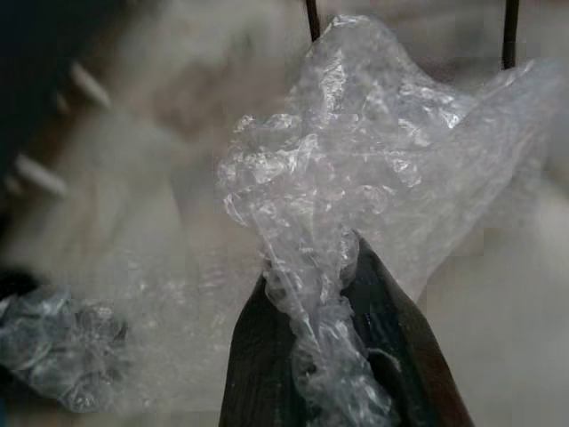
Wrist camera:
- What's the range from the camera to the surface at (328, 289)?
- That's 71mm.
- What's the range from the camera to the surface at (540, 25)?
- That's 911mm.
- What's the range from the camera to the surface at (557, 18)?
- That's 911mm.
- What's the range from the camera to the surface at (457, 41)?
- That's 918mm.
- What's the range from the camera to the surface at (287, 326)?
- That's 64mm.
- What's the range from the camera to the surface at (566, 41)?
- That's 878mm.
